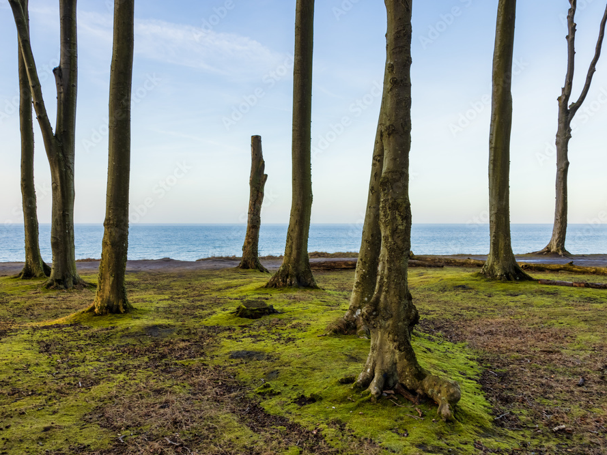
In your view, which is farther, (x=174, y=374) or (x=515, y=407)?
(x=174, y=374)

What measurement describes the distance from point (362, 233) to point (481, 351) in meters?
2.45

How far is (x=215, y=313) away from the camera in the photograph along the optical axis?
8841 millimetres

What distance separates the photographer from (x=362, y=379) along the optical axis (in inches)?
171

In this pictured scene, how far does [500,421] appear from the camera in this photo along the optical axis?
12.7ft

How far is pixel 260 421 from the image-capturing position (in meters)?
3.89

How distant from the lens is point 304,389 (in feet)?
14.9

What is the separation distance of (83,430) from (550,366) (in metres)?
5.26

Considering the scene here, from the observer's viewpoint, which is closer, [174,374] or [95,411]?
[95,411]

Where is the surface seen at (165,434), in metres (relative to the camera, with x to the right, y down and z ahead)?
(-1.16, 1.75, 3.56)

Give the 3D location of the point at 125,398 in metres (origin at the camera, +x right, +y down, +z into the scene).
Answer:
(-1.81, 1.74, 4.33)

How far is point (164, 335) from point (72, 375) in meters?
2.00

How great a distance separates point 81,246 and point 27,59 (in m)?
64.7

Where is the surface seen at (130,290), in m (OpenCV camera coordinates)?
(-5.24, 1.90, 12.80)

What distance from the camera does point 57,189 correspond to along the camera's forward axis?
38.9 ft

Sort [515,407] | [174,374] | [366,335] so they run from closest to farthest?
1. [515,407]
2. [174,374]
3. [366,335]

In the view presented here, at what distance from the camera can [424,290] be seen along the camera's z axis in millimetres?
12371

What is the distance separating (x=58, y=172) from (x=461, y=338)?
11.0 m

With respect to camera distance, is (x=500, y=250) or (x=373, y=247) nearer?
(x=373, y=247)

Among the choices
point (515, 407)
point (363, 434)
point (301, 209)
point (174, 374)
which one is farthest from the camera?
point (301, 209)

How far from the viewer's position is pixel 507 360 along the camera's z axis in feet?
18.7

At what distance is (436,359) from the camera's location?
5.59 m

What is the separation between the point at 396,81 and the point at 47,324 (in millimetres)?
7287
